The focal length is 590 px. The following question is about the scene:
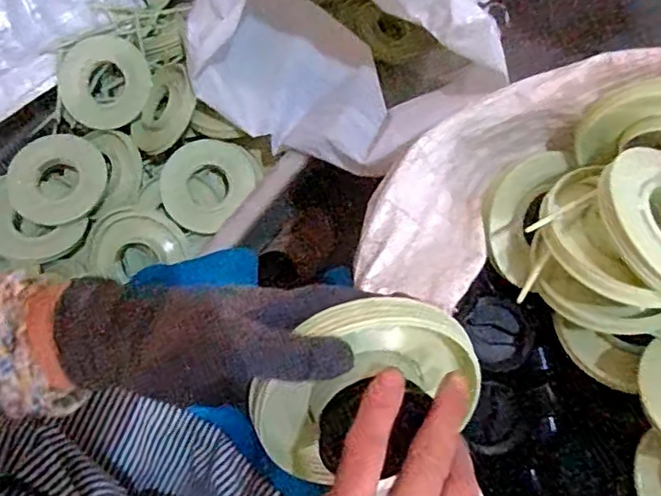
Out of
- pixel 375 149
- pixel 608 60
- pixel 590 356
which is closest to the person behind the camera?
pixel 608 60

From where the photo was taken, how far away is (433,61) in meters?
1.032

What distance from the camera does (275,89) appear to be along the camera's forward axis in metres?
0.769

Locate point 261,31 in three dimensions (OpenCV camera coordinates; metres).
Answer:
(-0.101, -0.312, 0.817)

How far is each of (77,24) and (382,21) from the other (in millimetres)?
514

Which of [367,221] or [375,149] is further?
[375,149]

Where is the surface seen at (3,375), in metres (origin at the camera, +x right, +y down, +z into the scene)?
(-0.178, 0.069, 0.309)

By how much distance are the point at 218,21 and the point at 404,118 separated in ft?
0.817

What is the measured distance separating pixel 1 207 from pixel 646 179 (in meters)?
0.769

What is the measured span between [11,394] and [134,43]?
637 millimetres

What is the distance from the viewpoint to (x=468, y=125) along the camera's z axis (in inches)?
21.02

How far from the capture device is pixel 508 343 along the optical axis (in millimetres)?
575

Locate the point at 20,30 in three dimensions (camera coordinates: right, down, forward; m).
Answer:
(-0.433, -0.303, 0.765)

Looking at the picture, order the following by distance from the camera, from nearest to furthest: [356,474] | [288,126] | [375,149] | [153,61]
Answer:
[356,474], [375,149], [288,126], [153,61]

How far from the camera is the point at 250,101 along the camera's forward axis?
0.778 meters

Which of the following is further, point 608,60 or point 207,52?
point 207,52

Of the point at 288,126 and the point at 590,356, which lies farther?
the point at 288,126

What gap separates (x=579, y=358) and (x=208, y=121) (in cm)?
54.0

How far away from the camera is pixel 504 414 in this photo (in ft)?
1.859

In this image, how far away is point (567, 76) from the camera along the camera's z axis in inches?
20.25

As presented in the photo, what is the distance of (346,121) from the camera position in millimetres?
686

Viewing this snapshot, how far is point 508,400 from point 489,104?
270 millimetres

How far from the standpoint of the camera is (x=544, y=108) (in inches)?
21.01
